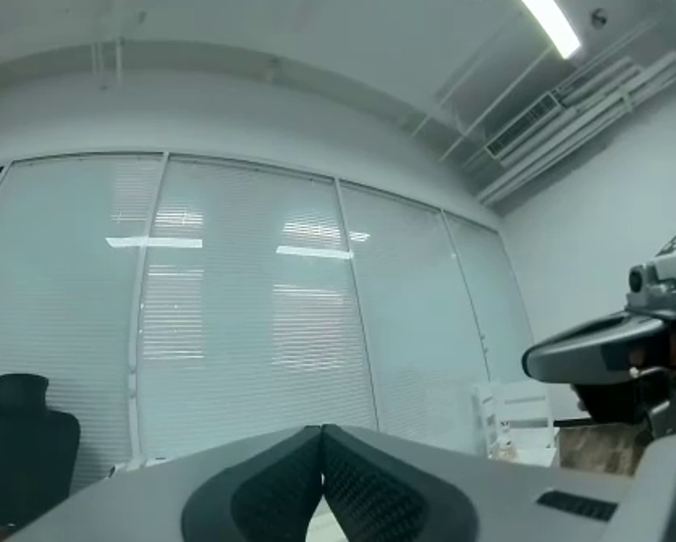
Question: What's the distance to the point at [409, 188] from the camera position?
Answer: 225 cm

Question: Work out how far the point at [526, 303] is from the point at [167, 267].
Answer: 346 cm

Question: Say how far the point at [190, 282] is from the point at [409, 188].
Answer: 201 cm

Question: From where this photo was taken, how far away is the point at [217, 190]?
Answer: 130 cm

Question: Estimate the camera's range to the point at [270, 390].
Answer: 95 cm

